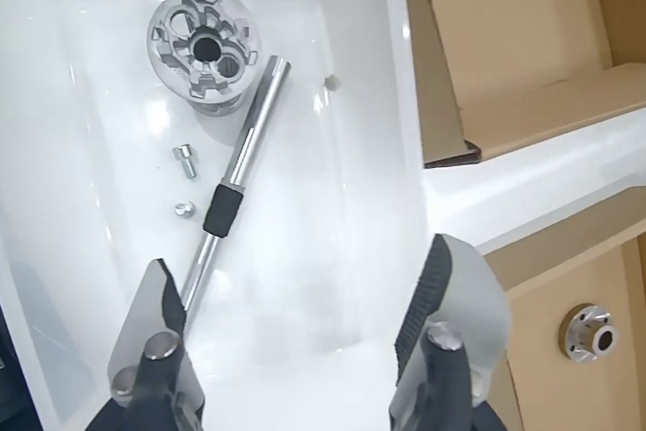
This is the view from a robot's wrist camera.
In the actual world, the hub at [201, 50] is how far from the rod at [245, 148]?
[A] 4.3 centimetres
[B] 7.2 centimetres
[B]
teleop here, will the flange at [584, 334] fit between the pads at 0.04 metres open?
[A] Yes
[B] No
[B]
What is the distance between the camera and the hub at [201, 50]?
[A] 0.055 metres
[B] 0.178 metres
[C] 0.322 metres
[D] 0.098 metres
[B]
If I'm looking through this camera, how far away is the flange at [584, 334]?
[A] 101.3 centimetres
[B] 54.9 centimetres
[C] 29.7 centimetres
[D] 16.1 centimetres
[C]
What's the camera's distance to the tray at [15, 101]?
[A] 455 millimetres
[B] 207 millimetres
[B]
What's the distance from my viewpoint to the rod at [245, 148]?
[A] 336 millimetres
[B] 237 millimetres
[B]
